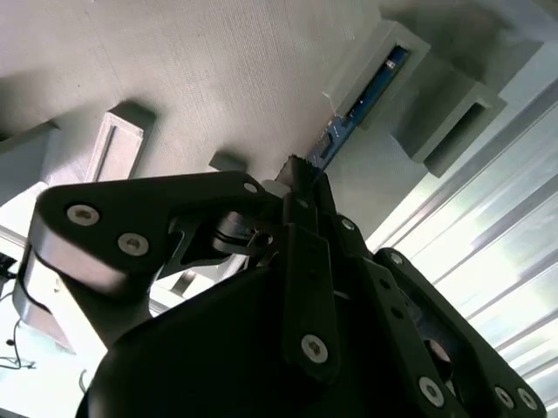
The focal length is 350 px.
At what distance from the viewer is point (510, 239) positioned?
0.184 metres

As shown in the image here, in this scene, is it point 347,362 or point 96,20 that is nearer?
point 347,362

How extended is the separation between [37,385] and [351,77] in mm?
2056

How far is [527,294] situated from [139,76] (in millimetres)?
242

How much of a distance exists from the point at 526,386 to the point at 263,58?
0.452 feet

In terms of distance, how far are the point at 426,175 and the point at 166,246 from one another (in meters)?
0.133

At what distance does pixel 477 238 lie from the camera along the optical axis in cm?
18.6

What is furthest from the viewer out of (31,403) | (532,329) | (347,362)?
(31,403)

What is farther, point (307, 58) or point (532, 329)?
point (532, 329)

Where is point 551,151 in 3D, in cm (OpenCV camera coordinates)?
(12.7, -2.5, 15.9)

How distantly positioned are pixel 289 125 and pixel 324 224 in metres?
0.050

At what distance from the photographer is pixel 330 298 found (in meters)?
0.082

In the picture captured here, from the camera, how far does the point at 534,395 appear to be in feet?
0.290

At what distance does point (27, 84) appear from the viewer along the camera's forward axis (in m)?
0.150

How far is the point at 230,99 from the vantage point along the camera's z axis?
0.148m

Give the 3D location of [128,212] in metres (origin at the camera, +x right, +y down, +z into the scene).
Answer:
(-0.036, 0.002, 0.083)

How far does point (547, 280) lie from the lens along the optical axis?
0.198 metres

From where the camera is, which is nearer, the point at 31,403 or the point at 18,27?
the point at 18,27

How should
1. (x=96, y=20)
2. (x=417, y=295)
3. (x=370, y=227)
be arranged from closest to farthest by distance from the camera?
1. (x=417, y=295)
2. (x=96, y=20)
3. (x=370, y=227)

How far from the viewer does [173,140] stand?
15.9 cm

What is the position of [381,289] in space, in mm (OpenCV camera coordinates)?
(28, 23, 93)

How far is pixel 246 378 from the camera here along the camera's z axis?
6.2 cm

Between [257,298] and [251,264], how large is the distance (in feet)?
0.096
